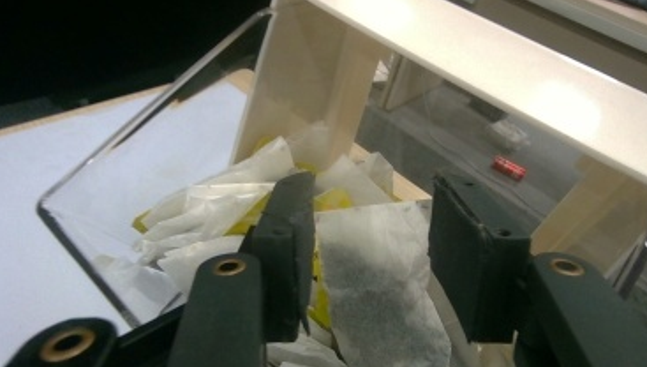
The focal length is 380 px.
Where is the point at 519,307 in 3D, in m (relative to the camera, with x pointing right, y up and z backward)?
(0.036, -0.023, -0.069)

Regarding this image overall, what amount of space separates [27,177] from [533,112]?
1.380 ft

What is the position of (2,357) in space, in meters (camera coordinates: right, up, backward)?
(-0.209, -0.113, -0.259)

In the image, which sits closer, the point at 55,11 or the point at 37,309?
the point at 37,309

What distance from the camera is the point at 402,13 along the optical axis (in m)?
0.136

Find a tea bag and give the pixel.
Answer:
(379, 290)

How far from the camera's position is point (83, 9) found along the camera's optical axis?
114.2 cm

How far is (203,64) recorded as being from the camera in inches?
4.89

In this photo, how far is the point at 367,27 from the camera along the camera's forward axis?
12.0 cm

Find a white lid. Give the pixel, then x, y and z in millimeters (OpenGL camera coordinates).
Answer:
(494, 62), at (54, 38, -119)

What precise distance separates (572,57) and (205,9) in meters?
1.285

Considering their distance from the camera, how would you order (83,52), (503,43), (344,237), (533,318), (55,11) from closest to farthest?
(533,318)
(344,237)
(503,43)
(55,11)
(83,52)

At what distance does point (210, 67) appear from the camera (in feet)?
0.419

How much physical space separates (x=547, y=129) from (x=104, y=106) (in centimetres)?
47.7

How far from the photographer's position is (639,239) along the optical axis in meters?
0.089

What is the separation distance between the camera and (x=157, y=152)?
13.4 cm

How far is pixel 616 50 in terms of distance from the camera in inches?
43.61

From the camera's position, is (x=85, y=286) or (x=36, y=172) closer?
(x=85, y=286)

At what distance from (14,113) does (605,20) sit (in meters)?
1.824
